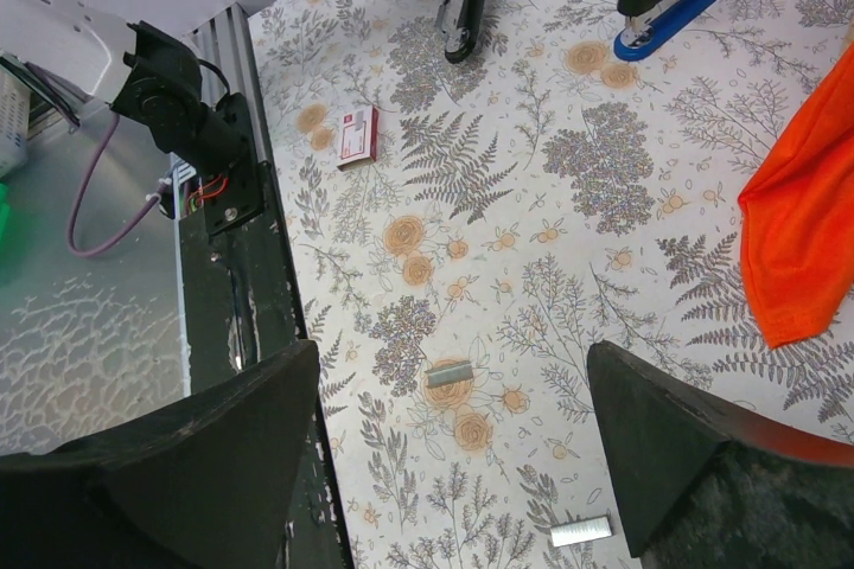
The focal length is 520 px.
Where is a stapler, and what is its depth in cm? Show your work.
Pixel: (463, 24)
Edge pixels: (441, 32), (479, 32)
Apparent span = 479 − 441 = 38 px
Physical span ≈ 3.8 cm
Distance = focal length × physical span / apparent span = 520 × 3.8 / 38 = 52.0 cm
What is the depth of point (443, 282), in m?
0.432
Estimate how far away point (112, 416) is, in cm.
49.8
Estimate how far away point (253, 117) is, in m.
0.607
